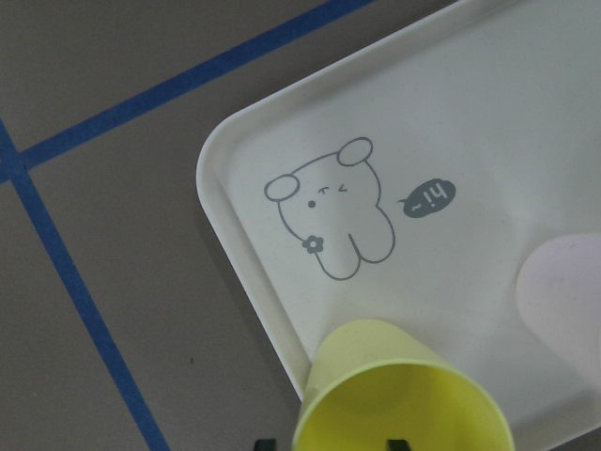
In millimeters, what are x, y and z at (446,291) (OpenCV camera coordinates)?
(76, 33, 227)

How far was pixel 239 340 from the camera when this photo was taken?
0.232 meters

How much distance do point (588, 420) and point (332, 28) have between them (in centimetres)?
24.1

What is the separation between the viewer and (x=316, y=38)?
220 mm

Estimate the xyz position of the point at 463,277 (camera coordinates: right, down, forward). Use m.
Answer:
(0.084, 0.026, 0.227)

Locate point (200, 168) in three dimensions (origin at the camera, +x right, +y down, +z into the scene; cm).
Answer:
(-4.9, -2.9, 21.2)

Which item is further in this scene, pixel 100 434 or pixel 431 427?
pixel 100 434

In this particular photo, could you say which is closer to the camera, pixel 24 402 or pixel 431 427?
pixel 431 427

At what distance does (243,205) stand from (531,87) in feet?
0.515

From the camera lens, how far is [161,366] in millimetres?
233

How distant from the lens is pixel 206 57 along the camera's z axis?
0.221 metres

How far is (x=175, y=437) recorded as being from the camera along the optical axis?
0.773 feet

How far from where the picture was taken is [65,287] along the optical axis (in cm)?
23.0

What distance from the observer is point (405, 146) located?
0.222 meters

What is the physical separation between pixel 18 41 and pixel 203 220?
130 millimetres

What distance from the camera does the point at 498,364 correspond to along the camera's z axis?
0.230 m

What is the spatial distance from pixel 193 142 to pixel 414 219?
0.394 ft

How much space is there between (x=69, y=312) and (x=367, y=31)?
21.2 centimetres

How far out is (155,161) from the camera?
0.225m

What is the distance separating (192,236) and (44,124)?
0.094m
